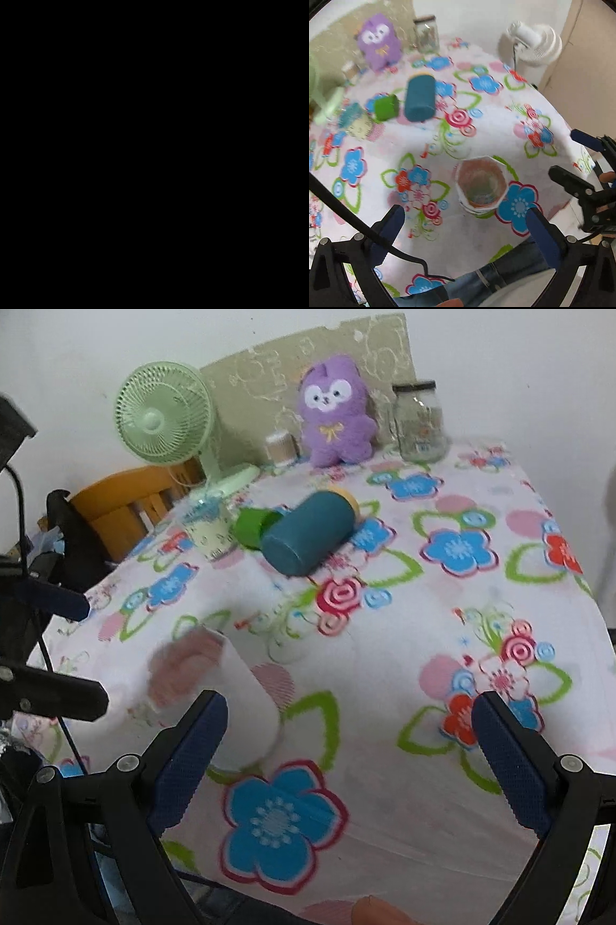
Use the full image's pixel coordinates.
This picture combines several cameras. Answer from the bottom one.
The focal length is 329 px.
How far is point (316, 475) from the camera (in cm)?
56.2
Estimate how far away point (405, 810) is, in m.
0.161
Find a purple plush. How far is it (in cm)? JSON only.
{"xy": [335, 412], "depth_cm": 51.5}
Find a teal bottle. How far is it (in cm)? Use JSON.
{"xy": [306, 535], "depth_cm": 32.3}
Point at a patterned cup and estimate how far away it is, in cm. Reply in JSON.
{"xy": [208, 529], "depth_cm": 38.4}
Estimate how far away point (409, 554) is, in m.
0.332
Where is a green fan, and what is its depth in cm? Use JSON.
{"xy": [165, 412], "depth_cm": 43.5}
